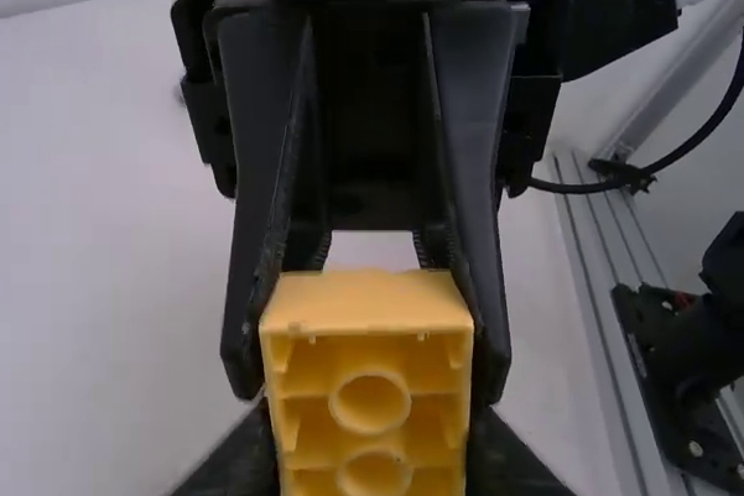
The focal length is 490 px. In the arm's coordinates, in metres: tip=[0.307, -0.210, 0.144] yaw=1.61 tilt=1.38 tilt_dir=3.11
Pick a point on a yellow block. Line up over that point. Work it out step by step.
Yellow block: at (368, 348)
Going straight down, the gripper lands at: (360, 423)
Gap right in the picture ≈ -0.008 m
Gap up in the picture ≈ -0.003 m
Picture right, in the arm's axes = (cos(yaw), sin(yaw)) = (cos(1.61), sin(1.61)) = (-0.039, 0.999)
Picture up, in the arm's axes = (-sin(yaw), cos(yaw)) = (-0.999, -0.039)
Move = gap right * picture right + gap up * picture up = -0.008 * (-0.039, 0.999) + (-0.003) * (-0.999, -0.039) = (0.003, -0.008) m
Target = tip + move = (0.307, -0.210) + (0.003, -0.008) = (0.310, -0.218) m
Distance to move = sqrt(0.003^2 + (-0.008)^2) = 0.009 m
Already lined up (within 0.02 m)? 0.009 < 0.02, so yes
